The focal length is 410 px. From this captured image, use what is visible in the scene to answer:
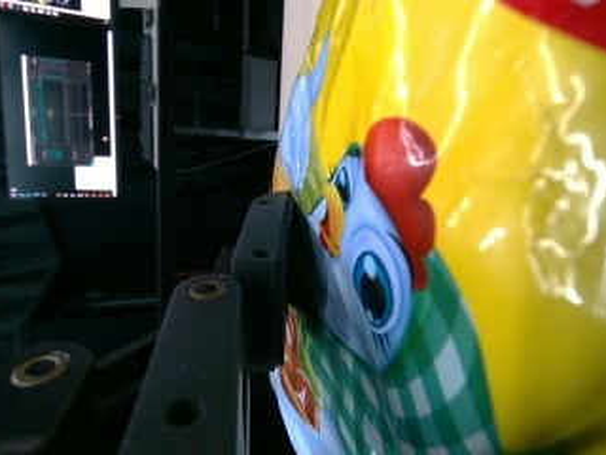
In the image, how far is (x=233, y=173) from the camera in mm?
1918

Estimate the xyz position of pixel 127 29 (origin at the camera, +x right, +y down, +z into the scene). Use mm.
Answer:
(-677, -768, 1615)

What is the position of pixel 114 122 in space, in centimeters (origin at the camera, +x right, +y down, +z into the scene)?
(-72.8, -40.7, 161.8)

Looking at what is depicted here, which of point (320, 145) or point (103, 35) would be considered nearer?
point (320, 145)

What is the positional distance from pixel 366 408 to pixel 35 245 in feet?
7.651

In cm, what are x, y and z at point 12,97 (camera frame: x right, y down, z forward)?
(-104.4, -46.7, 151.3)

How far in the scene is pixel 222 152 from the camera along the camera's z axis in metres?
1.860

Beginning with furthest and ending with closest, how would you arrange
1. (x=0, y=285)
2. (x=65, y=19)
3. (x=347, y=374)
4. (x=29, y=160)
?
(x=0, y=285), (x=29, y=160), (x=65, y=19), (x=347, y=374)

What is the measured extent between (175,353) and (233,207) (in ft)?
5.732

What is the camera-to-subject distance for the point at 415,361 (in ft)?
0.209

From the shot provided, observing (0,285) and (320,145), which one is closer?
(320,145)

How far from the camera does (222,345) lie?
0.068m

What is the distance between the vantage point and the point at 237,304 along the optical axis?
0.259ft

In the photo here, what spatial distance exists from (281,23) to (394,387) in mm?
1267

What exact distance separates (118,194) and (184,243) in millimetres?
331

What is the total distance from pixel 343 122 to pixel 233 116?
1.917 meters

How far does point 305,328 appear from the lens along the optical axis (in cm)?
10.4

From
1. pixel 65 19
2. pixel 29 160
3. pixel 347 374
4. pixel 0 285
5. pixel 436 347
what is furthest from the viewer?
pixel 0 285

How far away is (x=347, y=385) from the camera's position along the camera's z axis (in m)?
0.086

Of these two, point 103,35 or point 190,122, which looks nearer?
point 103,35

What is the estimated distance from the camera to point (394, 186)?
6.4 cm

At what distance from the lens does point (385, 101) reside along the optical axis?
0.215 feet

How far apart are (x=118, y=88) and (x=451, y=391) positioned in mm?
1795
